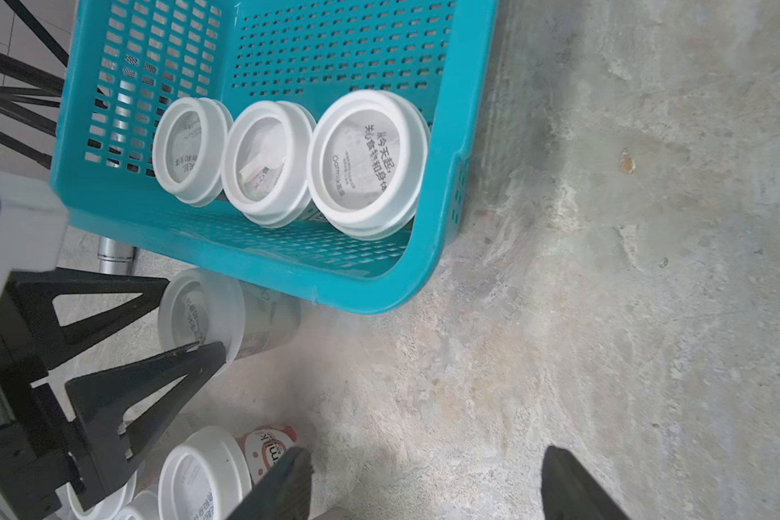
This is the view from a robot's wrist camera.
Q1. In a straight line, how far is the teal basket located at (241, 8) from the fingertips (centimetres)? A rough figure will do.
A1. About 43 cm.

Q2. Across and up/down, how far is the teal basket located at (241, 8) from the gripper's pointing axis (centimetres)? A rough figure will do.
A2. Left 19 cm, up 13 cm.

